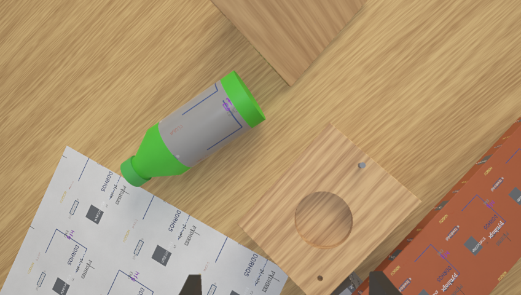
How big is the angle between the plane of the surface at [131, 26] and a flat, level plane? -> Approx. 0°
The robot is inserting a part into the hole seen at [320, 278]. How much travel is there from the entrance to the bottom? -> Approx. 6 mm
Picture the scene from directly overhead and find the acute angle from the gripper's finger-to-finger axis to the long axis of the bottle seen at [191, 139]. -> Approx. 30°
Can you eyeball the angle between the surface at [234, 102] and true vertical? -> Approx. 76°
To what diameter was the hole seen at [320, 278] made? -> Approx. 4 mm
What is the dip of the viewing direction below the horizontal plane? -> Approx. 78°
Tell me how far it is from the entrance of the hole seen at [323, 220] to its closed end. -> Approx. 11 mm
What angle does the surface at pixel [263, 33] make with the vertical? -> Approx. 40°
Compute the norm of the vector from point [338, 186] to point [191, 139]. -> Approx. 134 mm
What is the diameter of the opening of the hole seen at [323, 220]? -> Approx. 44 mm
